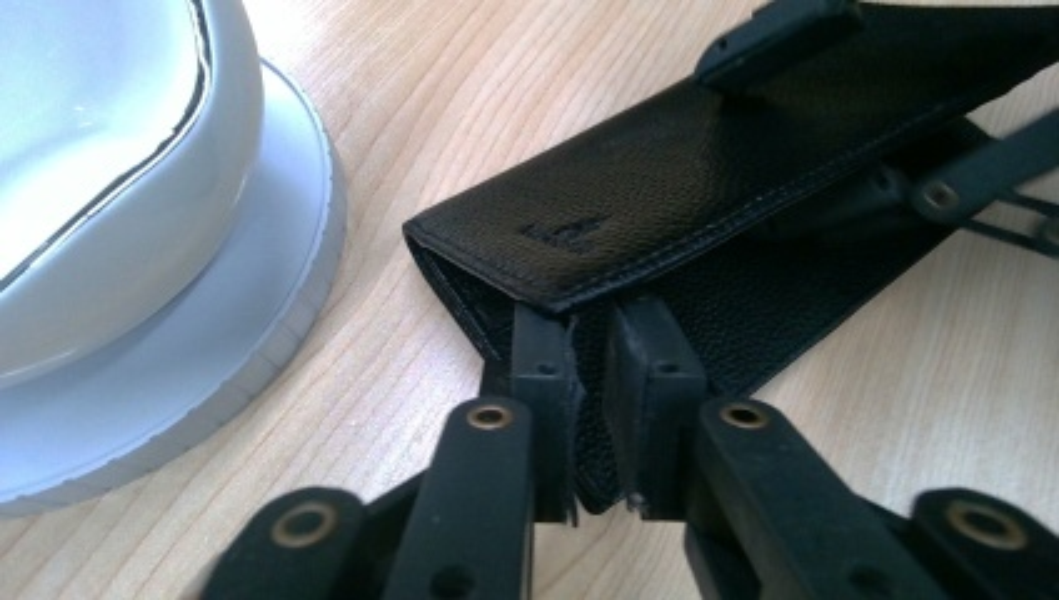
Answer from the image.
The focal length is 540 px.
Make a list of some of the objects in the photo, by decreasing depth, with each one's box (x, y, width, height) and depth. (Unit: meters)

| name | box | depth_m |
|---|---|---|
| white bowl | [0, 0, 262, 388] | 0.165 |
| white round plate | [0, 62, 345, 453] | 0.137 |

